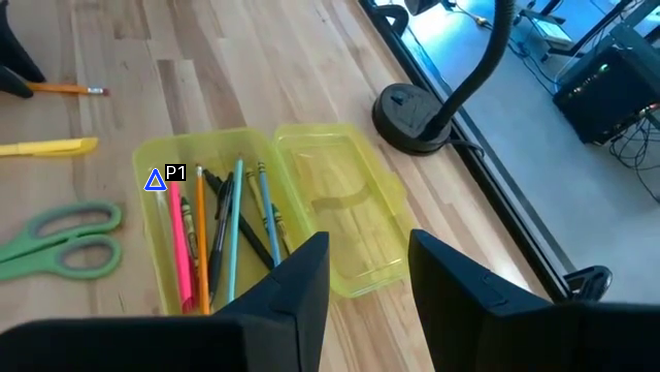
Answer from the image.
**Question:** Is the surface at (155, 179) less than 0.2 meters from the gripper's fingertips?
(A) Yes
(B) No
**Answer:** (B) No

